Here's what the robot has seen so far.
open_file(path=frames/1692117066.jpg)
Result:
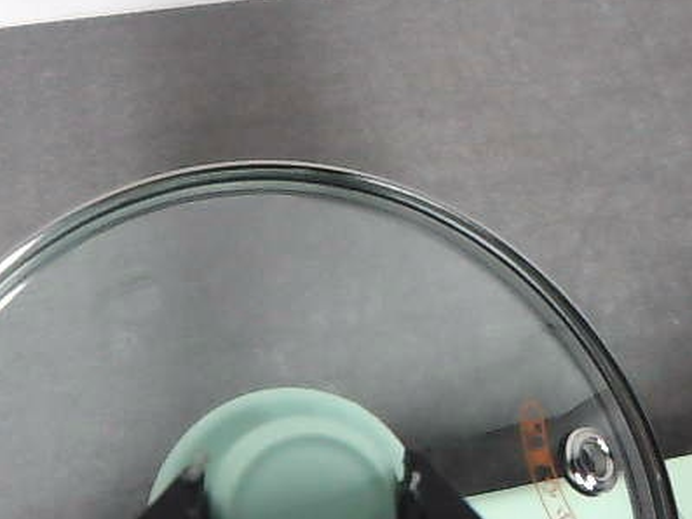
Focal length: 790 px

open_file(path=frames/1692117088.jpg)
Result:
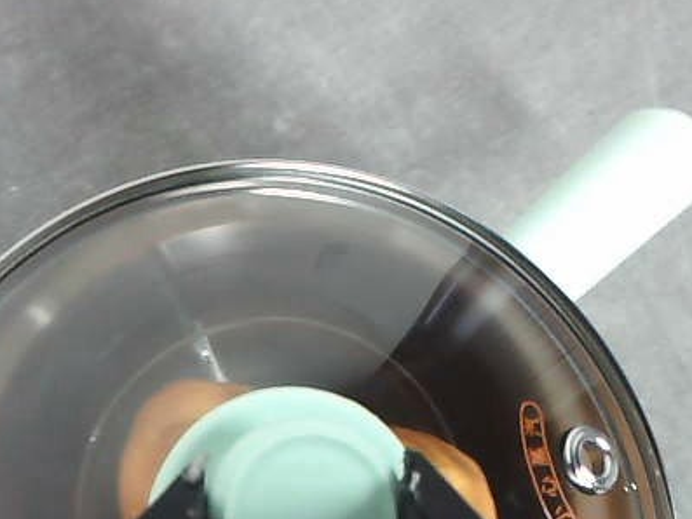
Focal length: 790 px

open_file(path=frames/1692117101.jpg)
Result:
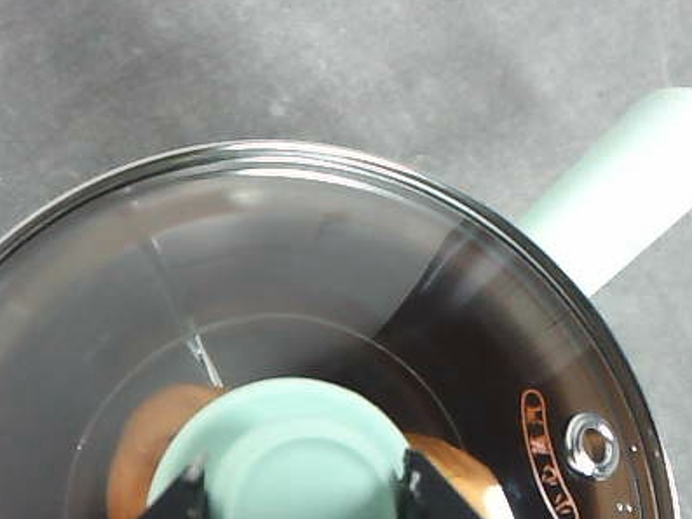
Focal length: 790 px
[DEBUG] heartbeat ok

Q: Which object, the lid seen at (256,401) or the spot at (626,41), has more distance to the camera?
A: spot at (626,41)
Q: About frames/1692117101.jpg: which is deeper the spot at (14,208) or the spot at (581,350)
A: spot at (14,208)
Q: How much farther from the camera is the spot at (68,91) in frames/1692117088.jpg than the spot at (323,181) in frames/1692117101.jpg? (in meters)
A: 0.166
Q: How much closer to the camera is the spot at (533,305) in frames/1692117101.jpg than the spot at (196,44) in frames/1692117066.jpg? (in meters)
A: 0.299
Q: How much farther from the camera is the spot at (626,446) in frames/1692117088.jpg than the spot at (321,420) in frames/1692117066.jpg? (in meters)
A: 0.059
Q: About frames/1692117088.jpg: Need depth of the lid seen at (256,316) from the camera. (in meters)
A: 0.190
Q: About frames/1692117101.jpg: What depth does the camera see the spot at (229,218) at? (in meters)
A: 0.177
